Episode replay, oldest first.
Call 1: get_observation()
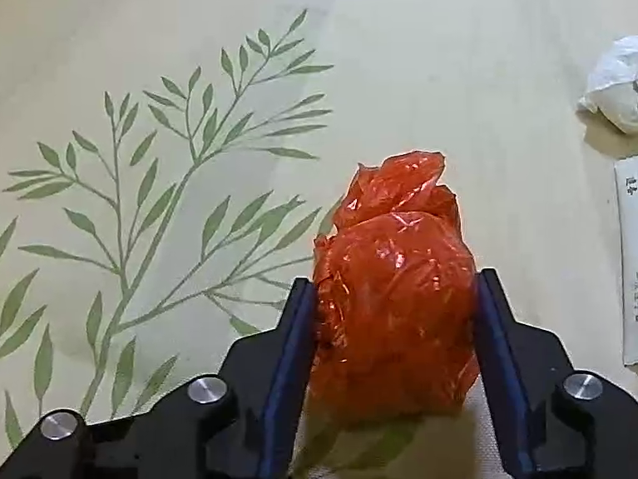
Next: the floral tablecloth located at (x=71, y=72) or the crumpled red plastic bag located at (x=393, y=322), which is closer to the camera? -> The crumpled red plastic bag
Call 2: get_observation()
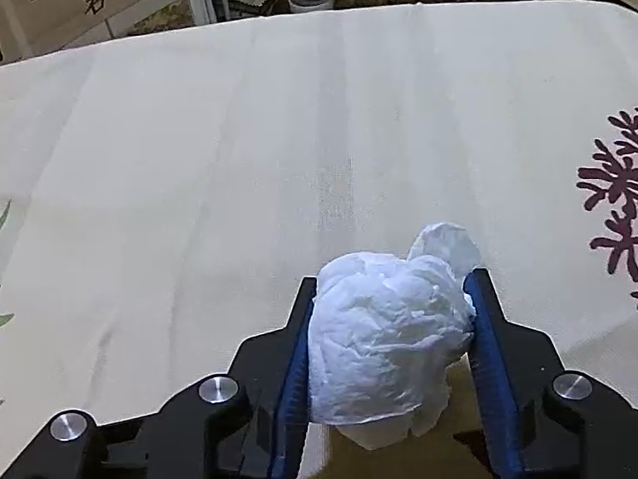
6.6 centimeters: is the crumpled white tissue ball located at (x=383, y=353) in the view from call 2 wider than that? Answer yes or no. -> No
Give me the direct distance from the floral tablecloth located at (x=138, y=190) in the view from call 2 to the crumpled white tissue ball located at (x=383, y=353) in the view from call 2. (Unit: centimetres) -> 13.2 centimeters
